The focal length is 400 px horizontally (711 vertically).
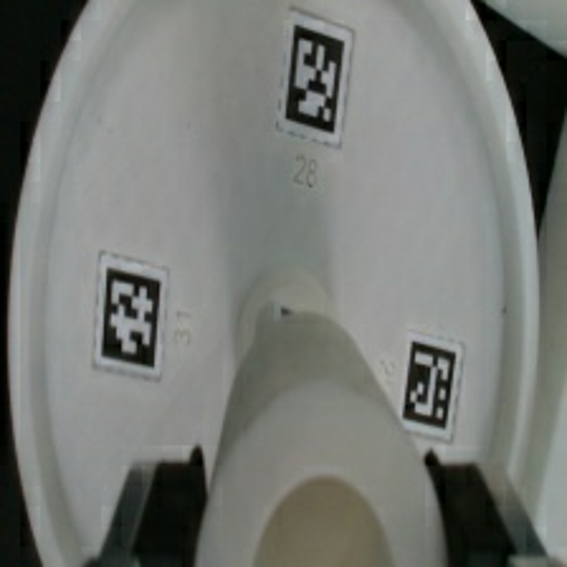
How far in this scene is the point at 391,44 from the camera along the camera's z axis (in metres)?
0.161

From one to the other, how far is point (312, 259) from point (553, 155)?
10.9 cm

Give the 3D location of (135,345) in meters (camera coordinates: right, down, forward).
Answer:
(-0.061, 0.015, 0.160)

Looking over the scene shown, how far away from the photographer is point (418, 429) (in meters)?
0.177

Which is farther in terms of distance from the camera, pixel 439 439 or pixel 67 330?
pixel 439 439

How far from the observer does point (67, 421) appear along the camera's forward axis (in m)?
0.159

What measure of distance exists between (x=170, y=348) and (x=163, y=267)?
0.019m

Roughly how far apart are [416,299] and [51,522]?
0.157 metres

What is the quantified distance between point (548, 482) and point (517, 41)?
0.104m

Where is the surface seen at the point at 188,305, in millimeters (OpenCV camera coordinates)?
(-40, 6, 161)

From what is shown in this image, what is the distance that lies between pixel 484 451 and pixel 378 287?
6.6 cm

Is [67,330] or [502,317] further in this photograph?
[502,317]

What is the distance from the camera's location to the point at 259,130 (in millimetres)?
159

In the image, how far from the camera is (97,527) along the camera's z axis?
6.48 inches

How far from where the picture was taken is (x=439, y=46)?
0.162 metres

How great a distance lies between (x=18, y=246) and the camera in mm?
139

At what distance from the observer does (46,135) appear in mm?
137

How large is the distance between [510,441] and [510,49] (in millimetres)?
94

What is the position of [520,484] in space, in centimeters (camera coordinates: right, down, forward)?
(10.0, 5.0, 17.3)

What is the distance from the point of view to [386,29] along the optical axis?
6.32 inches
